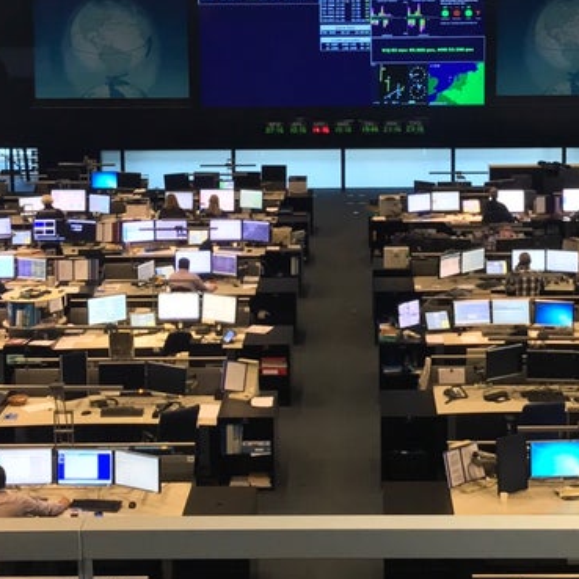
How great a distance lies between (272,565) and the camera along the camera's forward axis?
8385 mm

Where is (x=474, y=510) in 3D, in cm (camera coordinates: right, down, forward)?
(104, 124, 732)

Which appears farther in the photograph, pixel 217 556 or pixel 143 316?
pixel 143 316

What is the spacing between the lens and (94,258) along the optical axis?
1364cm

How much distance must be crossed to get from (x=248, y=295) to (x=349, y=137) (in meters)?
8.90

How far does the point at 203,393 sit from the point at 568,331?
3257mm

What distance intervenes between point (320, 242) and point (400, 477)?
8.96 meters

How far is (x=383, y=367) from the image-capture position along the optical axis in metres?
11.3

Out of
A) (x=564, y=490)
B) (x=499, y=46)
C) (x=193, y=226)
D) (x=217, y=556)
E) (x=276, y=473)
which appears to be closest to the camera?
(x=217, y=556)

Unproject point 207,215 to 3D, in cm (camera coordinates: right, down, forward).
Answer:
(-102, -93, 1641)

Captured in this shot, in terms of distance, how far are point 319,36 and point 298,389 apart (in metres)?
10.2

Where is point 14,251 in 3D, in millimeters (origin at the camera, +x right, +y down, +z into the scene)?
(-3100, -429, 14890)

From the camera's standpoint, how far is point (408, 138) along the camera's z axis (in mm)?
20906

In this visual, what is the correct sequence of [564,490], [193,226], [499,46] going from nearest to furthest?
1. [564,490]
2. [193,226]
3. [499,46]

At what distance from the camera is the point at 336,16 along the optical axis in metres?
20.7

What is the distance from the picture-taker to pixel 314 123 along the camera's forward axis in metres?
20.9

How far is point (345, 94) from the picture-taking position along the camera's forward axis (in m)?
20.8

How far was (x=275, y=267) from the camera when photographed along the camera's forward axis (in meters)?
14.7

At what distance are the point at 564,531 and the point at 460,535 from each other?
15cm

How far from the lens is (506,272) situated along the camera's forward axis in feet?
42.3

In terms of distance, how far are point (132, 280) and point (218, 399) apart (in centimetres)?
396

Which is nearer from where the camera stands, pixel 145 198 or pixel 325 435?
pixel 325 435

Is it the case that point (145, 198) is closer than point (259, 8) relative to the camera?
Yes
